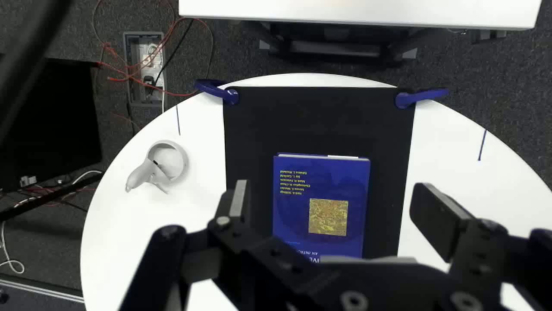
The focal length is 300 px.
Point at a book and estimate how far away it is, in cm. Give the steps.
Pixel: (321, 182)
Edge pixels: (272, 206), (365, 211)
Apparent span = √((365 - 272)² + (211 - 206)²) = 93 px
Physical span ≈ 18.1 cm
Depth = focal length × physical span / apparent span = 300 × 18.1 / 93 = 58.4 cm
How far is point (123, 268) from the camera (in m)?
0.759
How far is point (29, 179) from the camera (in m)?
1.182
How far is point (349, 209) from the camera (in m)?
0.570
